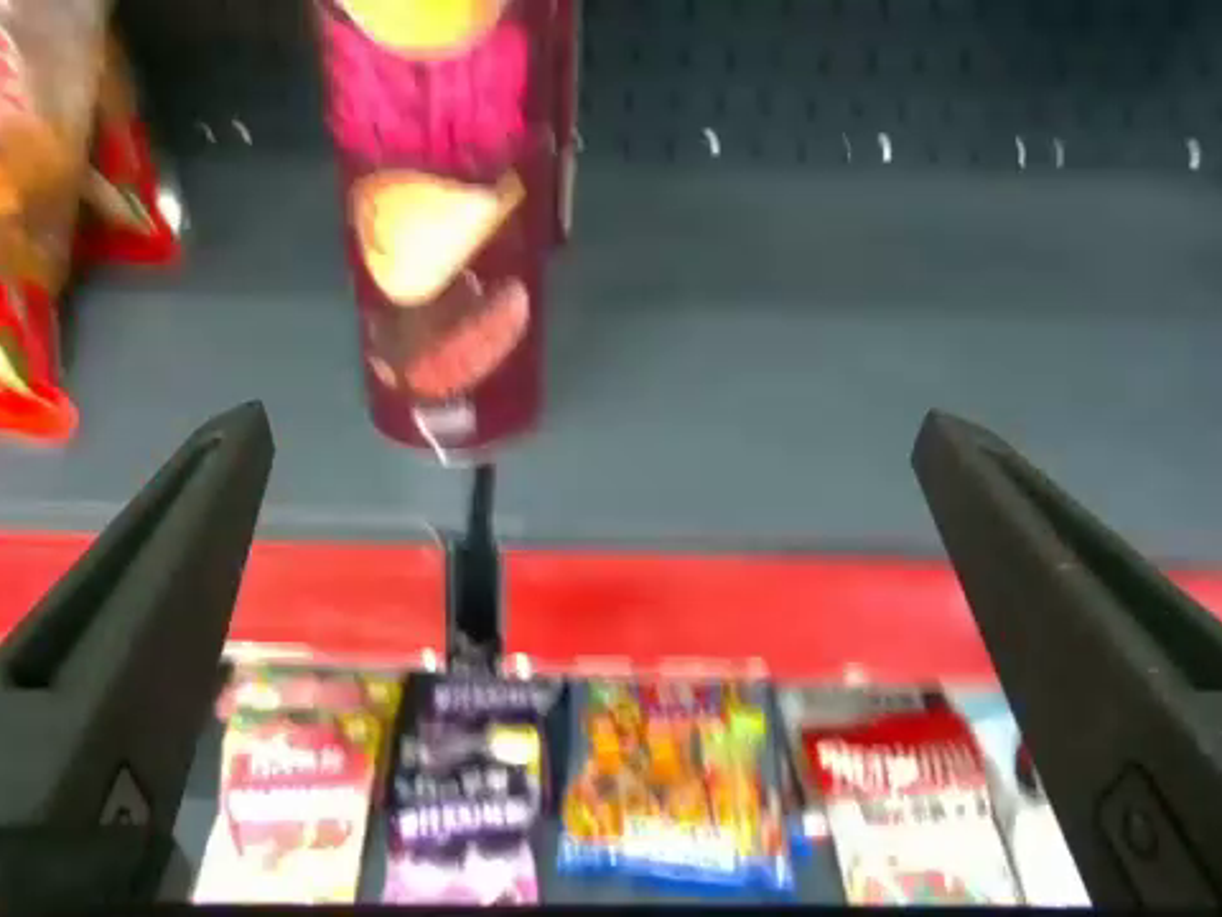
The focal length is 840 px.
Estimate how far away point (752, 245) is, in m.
0.420
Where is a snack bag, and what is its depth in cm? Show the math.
Location: (670, 813)
Edge pixels: (571, 781), (777, 789)
Apparent size = sqrt((777 - 571)**2 + (789 - 781)**2) = 206 px
Actual size ~ 15.1 cm
Distance from the camera = focal length * actual size / apparent size = 840 * 15.1 / 206 = 61.6 cm
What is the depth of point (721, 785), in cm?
61.0
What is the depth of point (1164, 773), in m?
0.078
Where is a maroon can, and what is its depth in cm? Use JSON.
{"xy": [439, 67], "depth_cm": 20.6}
